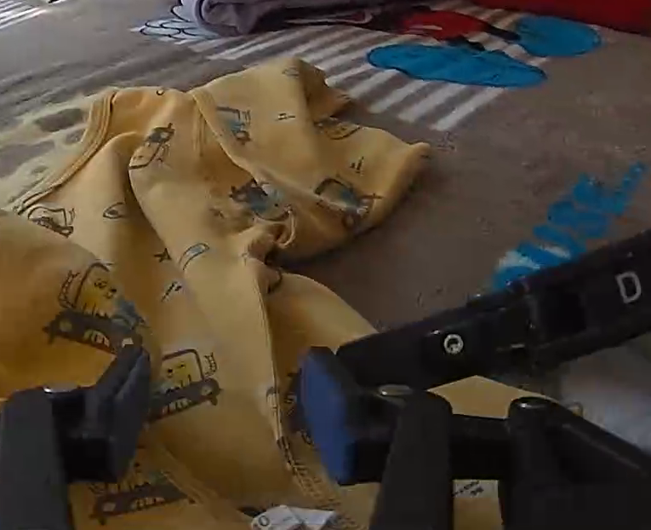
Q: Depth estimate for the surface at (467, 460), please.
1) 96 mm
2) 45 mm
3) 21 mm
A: 1)
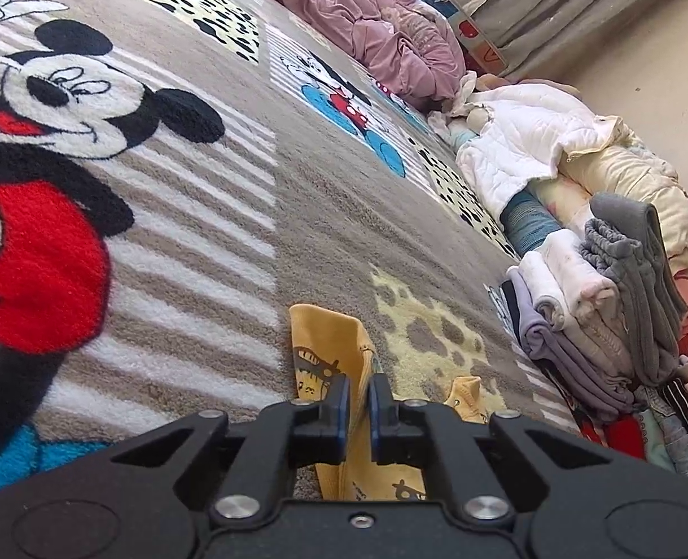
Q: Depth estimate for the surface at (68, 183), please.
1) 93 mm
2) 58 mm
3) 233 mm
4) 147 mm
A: 4)
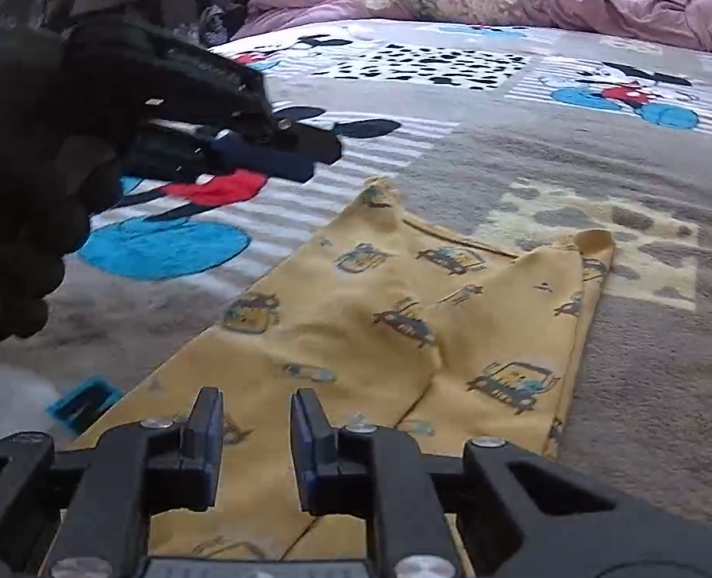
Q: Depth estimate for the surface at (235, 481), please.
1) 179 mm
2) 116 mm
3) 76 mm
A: 1)
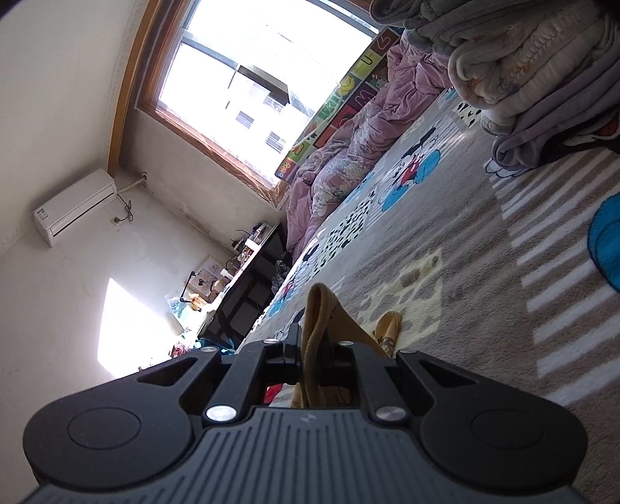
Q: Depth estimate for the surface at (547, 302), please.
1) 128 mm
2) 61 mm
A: 1)
